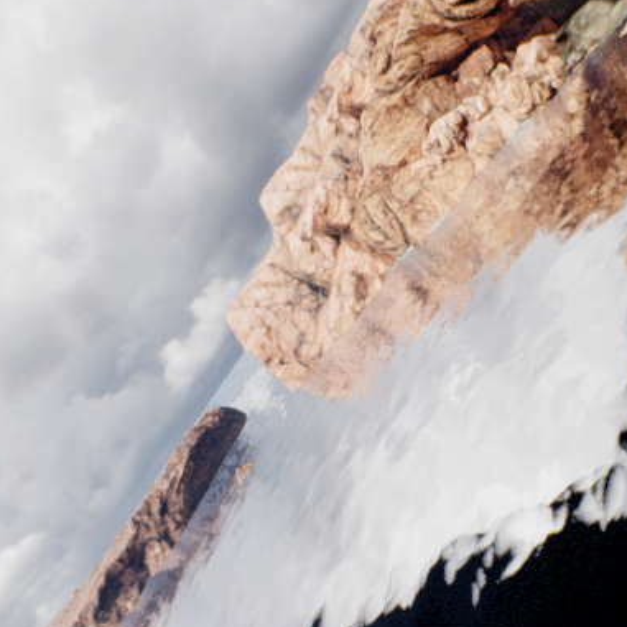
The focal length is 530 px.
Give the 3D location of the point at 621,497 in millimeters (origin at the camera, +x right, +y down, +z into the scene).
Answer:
(19629, 11705, 30378)

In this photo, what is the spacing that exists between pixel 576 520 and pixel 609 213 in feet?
119

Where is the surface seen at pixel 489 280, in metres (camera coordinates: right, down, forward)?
(25.29, -4.54, 72.70)

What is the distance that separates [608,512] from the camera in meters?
30.6

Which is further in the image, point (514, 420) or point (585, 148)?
point (585, 148)

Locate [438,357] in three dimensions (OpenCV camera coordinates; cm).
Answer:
(1776, 631, 7147)

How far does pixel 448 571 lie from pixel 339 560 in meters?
21.5

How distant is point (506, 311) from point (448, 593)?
34314mm

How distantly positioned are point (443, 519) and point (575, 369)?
18065 mm

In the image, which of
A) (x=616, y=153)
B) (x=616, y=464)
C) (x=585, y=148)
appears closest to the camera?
(x=616, y=464)

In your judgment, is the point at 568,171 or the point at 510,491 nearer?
the point at 510,491

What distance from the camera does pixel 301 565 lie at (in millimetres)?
68309

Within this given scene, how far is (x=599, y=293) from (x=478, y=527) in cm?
2433

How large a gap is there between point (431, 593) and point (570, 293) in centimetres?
3189

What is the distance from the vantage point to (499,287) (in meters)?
68.1

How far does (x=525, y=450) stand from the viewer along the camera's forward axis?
137ft

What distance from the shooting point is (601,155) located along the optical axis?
6567cm

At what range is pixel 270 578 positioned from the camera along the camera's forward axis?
2961 inches

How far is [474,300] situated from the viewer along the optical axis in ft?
239

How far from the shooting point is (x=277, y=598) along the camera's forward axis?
6870cm

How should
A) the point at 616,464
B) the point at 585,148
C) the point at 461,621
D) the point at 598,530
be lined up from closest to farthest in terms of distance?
1. the point at 598,530
2. the point at 616,464
3. the point at 461,621
4. the point at 585,148

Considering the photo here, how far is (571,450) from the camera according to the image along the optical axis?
37.0 m

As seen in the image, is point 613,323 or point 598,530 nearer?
point 598,530
